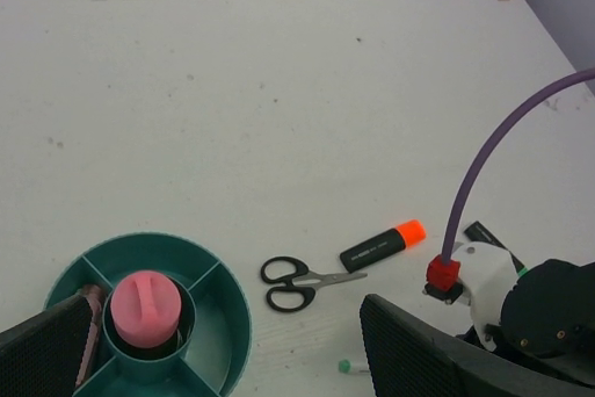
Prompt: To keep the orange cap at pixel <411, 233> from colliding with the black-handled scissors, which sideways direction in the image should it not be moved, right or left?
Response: Left

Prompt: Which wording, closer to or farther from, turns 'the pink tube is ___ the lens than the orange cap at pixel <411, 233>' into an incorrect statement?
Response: Farther from

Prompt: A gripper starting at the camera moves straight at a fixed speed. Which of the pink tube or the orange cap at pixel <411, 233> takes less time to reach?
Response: The pink tube

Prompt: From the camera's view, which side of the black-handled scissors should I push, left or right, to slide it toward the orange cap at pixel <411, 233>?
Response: Left

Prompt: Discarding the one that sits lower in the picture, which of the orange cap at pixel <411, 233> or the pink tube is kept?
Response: The orange cap

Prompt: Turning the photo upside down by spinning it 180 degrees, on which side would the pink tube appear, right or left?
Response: Right

